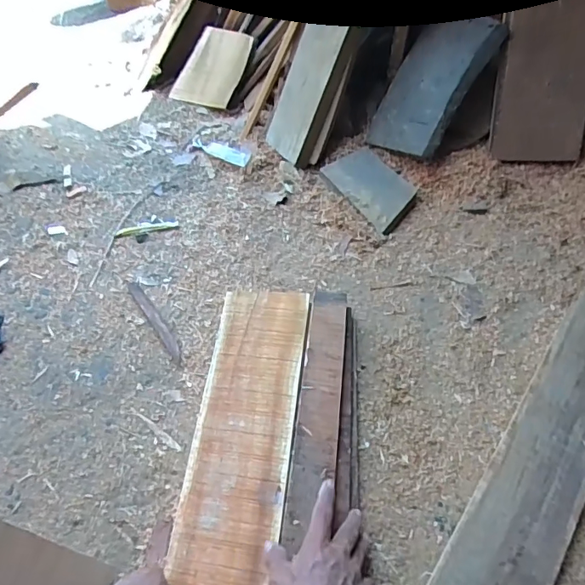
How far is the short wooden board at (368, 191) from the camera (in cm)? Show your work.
Edges: (325, 165), (392, 230)
Actual span ≈ 20.1 cm
Span in the image = √((392 − 325)² + (230 − 165)²) = 93 px
Focal length ≈ 490 px
Depth = focal length × actual span ÷ span in the image = 490 × 20.1 ÷ 93 = 105.9 cm
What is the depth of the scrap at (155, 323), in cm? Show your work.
Edges: (129, 281), (181, 363)
Actual span ≈ 17.0 cm
Span in the image = √((181 − 129)² + (363 − 281)²) = 97 px
Depth = focal length × actual span ÷ span in the image = 490 × 17.0 ÷ 97 = 85.9 cm
